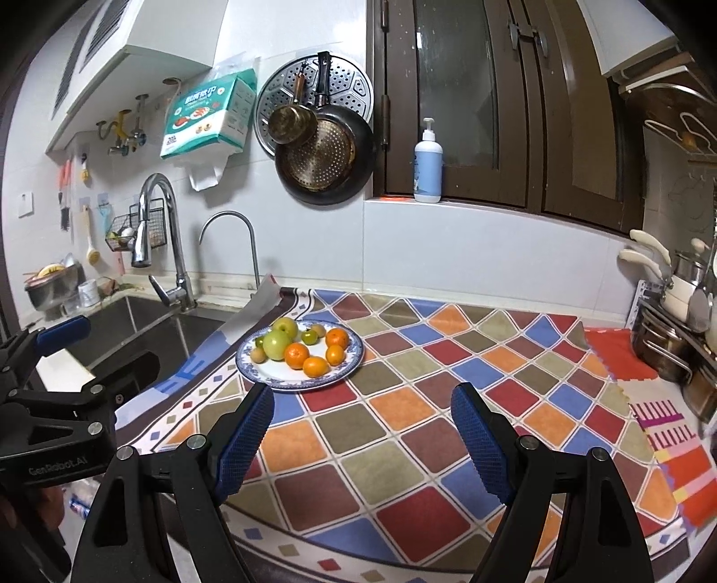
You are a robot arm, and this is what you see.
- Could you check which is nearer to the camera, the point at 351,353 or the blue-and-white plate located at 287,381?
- It's the blue-and-white plate located at 287,381.
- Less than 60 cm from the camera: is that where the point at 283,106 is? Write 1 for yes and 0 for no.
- 1
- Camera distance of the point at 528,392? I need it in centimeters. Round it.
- It's roughly 36 cm from the lens.
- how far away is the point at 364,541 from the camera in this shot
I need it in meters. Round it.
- About 0.18 m from the camera.
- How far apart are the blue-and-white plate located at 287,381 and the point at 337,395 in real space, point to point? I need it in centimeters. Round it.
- Looks like 8 cm.
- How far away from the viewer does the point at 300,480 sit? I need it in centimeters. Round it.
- Its depth is about 24 cm.
